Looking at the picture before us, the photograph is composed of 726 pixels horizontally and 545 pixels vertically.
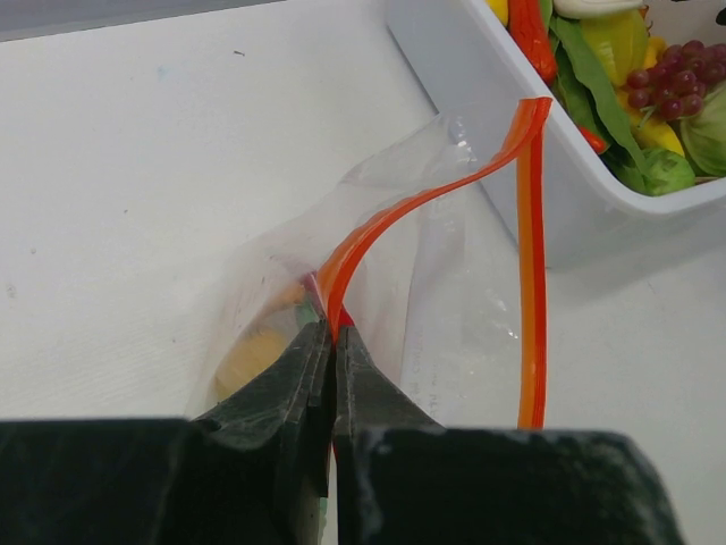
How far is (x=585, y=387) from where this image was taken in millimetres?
431

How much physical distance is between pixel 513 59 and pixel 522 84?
0.070 ft

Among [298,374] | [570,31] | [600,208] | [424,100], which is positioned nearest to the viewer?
[298,374]

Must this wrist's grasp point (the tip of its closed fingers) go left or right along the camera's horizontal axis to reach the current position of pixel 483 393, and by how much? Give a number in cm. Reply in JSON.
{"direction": "right", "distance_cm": 10.8}

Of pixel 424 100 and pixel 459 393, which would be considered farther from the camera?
pixel 424 100

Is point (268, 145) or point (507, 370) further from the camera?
point (268, 145)

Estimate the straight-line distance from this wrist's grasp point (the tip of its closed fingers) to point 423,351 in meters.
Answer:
0.273

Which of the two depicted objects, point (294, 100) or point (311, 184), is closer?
point (311, 184)

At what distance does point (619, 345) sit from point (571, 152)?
204 millimetres

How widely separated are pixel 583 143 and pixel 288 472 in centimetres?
36.1

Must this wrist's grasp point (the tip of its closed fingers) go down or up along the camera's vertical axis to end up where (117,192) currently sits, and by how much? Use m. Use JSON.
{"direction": "up", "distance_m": 0.087}

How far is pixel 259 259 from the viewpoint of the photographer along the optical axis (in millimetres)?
418

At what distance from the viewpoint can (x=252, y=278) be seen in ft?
1.340

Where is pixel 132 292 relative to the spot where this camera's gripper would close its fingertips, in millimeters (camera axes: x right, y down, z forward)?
(-173, -3, 231)

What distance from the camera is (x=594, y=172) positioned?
1.141 feet

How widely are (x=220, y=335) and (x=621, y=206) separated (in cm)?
30.7

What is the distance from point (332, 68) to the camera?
544 mm

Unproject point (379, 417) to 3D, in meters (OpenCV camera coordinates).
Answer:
(0.003, 0.024, 0.080)

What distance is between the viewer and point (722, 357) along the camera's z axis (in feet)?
1.579

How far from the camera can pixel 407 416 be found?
0.082m

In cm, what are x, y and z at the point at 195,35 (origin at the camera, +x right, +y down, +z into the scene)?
(-17.9, -25.2, 52.1)

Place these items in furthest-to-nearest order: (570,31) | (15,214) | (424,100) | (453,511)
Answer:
(424,100) → (570,31) → (15,214) → (453,511)

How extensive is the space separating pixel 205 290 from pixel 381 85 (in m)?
0.307

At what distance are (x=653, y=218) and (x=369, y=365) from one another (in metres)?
0.318

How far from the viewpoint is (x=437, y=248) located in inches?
18.14

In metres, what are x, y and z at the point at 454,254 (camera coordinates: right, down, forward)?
(0.085, -0.016, 0.464)

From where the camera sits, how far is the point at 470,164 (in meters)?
0.502
